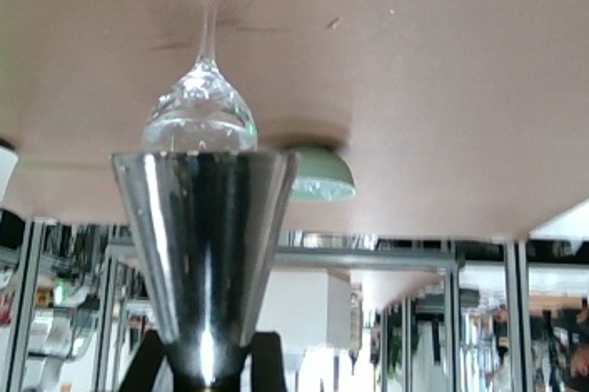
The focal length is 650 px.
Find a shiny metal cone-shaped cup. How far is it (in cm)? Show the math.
Position in the image: (206, 212)
Endpoints: (205, 154), (208, 386)
Apparent size = sqrt((208 - 205)^2 + (386 - 154)^2) = 232 px
Actual size: about 4.9 cm
Distance = focal length * actual size / apparent size = 650 * 4.9 / 232 = 13.7 cm
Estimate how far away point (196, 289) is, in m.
0.14
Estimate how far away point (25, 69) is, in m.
0.69
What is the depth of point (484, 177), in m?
1.01
